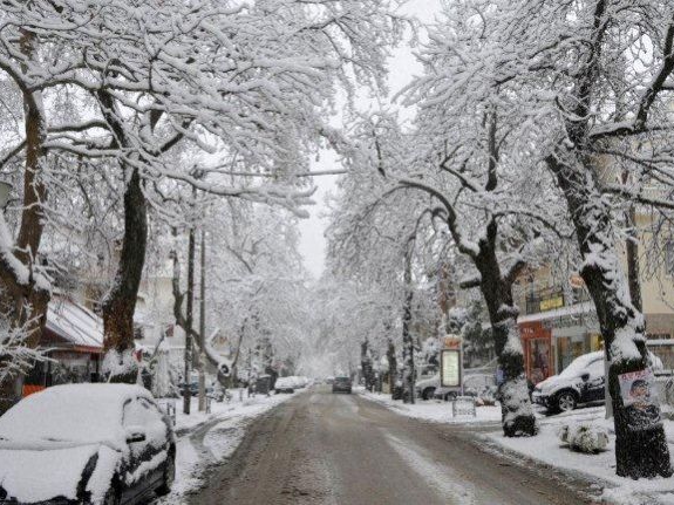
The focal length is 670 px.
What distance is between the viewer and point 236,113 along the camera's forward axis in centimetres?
907

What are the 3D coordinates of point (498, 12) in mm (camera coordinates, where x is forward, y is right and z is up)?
(13953, 3356, 4986)

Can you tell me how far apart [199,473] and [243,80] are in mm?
6677

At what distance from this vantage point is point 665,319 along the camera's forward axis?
102 ft

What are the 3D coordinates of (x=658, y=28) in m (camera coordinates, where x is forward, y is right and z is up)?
(9.88, 4.71, 3.28)

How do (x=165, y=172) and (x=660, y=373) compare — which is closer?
(x=165, y=172)

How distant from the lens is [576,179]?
1271 centimetres

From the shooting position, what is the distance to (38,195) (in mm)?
11503

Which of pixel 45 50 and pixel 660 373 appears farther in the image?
pixel 660 373

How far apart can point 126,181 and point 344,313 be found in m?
40.6

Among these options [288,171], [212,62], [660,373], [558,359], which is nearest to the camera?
[212,62]

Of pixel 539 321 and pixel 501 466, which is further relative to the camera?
pixel 539 321

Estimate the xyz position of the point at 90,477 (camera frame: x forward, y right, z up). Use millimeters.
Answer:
(6994, -2571, -2351)

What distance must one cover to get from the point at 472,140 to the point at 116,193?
27.4 feet

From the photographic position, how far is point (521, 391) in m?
16.4

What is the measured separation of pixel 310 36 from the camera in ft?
39.6

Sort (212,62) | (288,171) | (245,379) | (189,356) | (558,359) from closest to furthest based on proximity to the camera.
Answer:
(212,62) → (288,171) → (189,356) → (558,359) → (245,379)

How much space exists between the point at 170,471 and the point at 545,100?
799cm

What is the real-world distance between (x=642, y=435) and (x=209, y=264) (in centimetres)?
3407

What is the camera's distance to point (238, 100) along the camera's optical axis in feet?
38.3

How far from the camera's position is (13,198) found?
47.3 feet

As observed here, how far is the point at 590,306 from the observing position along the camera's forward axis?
18.4 m

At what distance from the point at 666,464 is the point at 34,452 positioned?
9133mm
